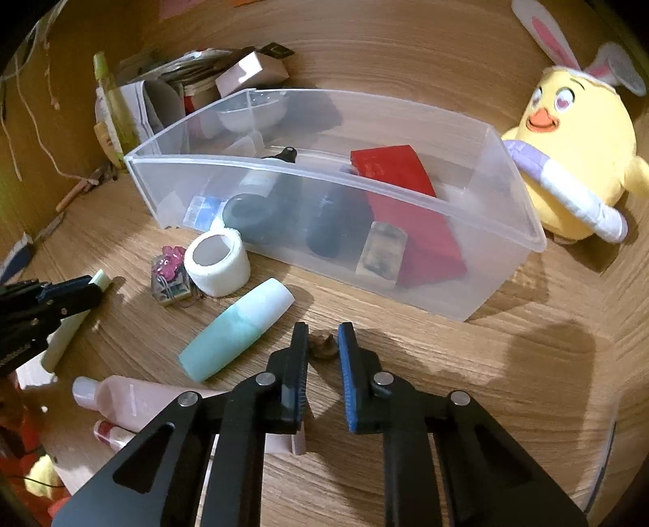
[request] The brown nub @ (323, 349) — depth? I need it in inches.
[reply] 4.8 inches
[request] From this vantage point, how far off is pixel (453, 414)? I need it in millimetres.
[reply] 56 millimetres
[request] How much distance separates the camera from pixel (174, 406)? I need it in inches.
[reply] 2.3 inches
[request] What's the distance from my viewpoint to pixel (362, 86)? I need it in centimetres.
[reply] 25.9 centimetres
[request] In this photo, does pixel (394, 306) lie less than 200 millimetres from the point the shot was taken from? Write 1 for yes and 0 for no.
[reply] 1
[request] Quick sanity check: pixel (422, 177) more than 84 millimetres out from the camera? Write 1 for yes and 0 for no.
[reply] 1
